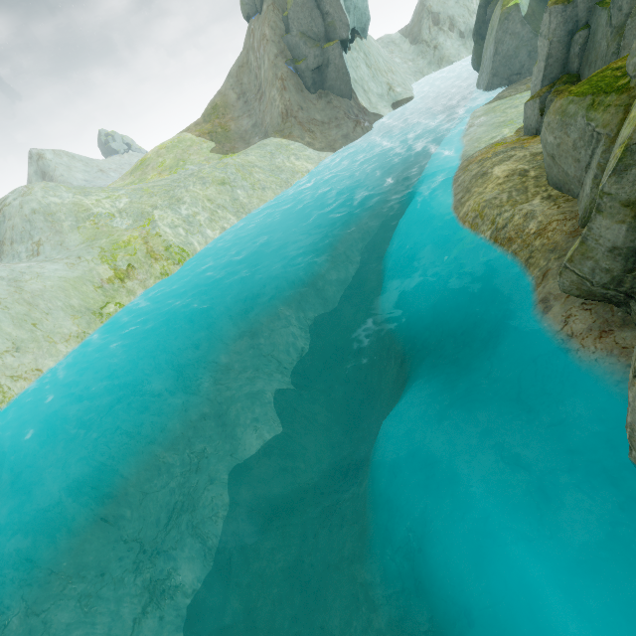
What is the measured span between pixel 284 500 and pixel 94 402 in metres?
10.7

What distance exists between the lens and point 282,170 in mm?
28938

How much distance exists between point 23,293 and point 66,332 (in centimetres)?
314

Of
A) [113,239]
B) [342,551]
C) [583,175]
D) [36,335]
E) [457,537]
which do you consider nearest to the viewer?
[457,537]

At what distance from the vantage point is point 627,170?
503 cm

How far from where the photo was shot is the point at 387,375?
16.2 metres

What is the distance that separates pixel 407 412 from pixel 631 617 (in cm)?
566

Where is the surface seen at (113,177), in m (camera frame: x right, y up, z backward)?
(-40.08, 27.60, -62.41)

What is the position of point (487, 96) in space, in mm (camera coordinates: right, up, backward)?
(14844, 19371, -27859)

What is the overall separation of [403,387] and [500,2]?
32.3 m

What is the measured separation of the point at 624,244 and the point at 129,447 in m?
18.8

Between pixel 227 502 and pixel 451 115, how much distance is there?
54.5 m

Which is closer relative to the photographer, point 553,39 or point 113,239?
point 553,39

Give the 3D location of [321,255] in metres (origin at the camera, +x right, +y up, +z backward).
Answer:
(0.26, 4.73, -24.22)

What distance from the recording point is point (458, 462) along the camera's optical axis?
751 centimetres

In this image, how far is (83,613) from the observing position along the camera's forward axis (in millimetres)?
11984

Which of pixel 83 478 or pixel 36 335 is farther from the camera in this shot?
pixel 36 335

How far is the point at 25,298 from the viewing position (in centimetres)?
1767

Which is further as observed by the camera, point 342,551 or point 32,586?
point 32,586

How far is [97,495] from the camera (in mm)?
14055

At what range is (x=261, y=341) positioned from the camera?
20547mm

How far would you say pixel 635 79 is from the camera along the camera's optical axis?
22.8 feet

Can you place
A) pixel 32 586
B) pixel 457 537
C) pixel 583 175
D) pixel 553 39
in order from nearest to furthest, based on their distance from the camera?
pixel 457 537
pixel 583 175
pixel 32 586
pixel 553 39
